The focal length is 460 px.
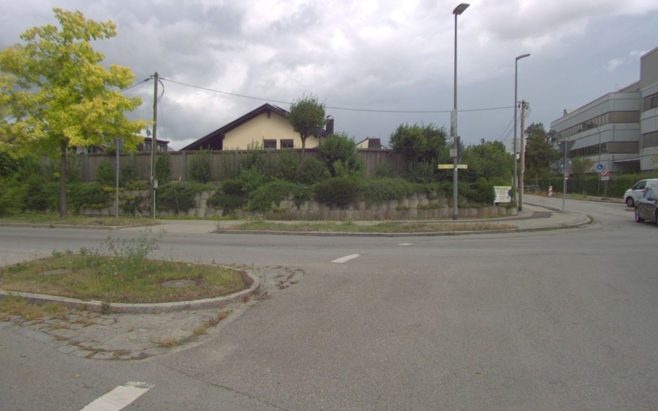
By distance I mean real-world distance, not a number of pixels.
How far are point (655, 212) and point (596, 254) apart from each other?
10.5 m

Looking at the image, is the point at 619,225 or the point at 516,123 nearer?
the point at 619,225

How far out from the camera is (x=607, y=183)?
4749 centimetres

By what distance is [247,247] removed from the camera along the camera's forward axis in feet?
33.1

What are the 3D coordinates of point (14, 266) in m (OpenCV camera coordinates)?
(-4.76, 0.89, 6.82)

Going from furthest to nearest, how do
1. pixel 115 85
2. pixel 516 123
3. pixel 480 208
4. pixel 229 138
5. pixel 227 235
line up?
pixel 229 138 > pixel 516 123 > pixel 480 208 > pixel 115 85 > pixel 227 235

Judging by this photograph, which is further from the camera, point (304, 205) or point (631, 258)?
point (304, 205)

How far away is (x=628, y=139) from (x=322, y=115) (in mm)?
64370

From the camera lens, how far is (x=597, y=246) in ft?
34.8

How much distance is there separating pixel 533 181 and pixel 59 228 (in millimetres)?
71473

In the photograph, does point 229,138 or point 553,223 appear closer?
point 553,223

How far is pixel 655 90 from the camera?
53.9 m

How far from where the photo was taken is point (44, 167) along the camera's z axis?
25.6 metres

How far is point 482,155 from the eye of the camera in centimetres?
2455

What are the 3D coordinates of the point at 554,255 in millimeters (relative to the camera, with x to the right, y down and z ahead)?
(4328, 924, 9077)

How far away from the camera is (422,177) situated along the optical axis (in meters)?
20.7

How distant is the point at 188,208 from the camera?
20774 mm

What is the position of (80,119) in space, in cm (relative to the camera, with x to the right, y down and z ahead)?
(-830, -278, 1493)

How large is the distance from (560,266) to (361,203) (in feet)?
38.8

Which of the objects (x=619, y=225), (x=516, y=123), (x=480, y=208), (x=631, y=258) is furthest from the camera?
(x=516, y=123)

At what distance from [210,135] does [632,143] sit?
6174 centimetres

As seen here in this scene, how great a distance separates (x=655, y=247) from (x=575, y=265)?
397 cm

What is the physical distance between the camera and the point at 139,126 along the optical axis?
1546cm
